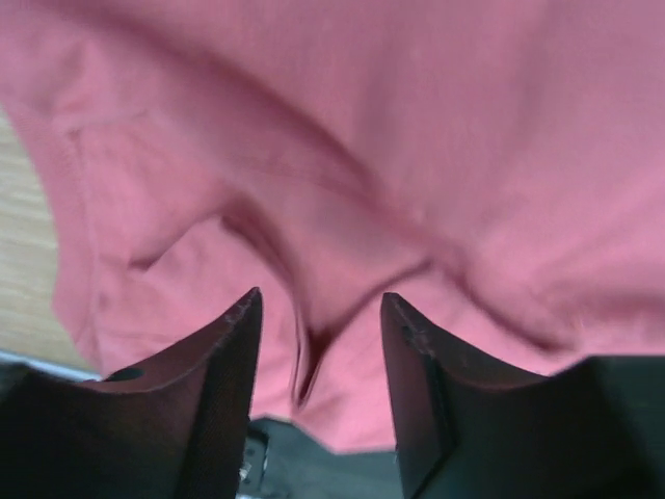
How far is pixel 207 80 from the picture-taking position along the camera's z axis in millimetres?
149

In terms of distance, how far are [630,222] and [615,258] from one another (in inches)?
0.64

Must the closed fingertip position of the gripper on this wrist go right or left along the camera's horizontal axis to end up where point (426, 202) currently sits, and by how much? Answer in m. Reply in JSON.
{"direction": "right", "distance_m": 0.040}

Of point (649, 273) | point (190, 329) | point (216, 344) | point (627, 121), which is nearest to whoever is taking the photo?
point (216, 344)

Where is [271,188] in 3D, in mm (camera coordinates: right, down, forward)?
(-26, -26, 169)

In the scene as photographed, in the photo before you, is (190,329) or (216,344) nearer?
(216,344)

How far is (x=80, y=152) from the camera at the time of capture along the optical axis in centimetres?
17.4

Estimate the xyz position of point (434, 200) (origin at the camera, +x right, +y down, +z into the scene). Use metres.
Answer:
(0.040, -0.020, 0.161)

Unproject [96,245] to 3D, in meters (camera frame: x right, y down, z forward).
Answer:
(-0.119, -0.003, 0.202)

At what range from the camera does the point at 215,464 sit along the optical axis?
0.280 feet

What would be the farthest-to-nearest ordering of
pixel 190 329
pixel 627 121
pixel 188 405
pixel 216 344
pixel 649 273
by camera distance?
1. pixel 190 329
2. pixel 649 273
3. pixel 627 121
4. pixel 216 344
5. pixel 188 405

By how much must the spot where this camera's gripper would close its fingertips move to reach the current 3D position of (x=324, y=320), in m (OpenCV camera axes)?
(-0.001, 0.017, 0.057)

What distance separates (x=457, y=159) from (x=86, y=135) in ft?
0.496

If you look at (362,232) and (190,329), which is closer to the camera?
(362,232)

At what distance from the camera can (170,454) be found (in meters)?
0.061

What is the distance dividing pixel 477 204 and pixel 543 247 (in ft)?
0.113

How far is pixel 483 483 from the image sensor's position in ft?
0.203

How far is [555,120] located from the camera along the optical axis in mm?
138

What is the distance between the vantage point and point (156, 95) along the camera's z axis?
0.155 metres

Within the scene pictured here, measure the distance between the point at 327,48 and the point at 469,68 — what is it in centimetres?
4.8

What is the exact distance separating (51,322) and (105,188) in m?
0.113

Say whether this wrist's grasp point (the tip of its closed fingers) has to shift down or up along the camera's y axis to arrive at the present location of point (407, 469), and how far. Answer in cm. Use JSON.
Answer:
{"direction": "down", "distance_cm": 3.7}

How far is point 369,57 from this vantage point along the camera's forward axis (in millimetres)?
137

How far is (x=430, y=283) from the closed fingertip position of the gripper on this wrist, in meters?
0.058

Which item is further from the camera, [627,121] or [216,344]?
[627,121]

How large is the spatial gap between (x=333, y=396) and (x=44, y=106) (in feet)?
0.655

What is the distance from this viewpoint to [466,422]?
0.200 feet
